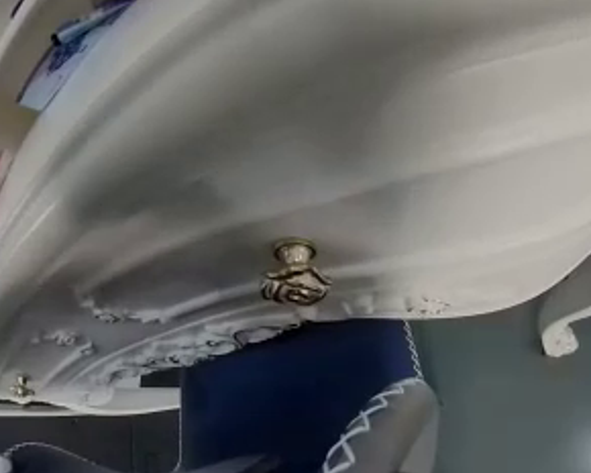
Input: How far into the scene is the spot at x=235, y=223, counting from the camera (millimetres)?
Output: about 117 millimetres
Input: How much more distant than the spot at x=292, y=290 is the spot at x=524, y=272 (millimetres)?
Output: about 31 millimetres
Input: Compared with the spot at x=394, y=261, is the spot at x=176, y=137 closer to the camera? Reply YES or NO.
Output: YES
Input: Farther one, the spot at x=174, y=143 or the brass knob at pixel x=296, y=278?
Output: the brass knob at pixel x=296, y=278
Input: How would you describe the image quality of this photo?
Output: The photo is somewhat soft and blurry, with muted lighting and shadows across the pale surface.
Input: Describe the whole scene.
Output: A pale, curved piece of furniture with carved decorative trim fills most of the view, with a gold-toned, flower-like knob near the center and another knob at the lower left. Below it are a dark blue panel and grey padded-looking shapes with white braided or zigzag edging. A curved white furniture leg is visible at the right, and some blue and white items are at the upper left.
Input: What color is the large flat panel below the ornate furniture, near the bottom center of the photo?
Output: Dark blue
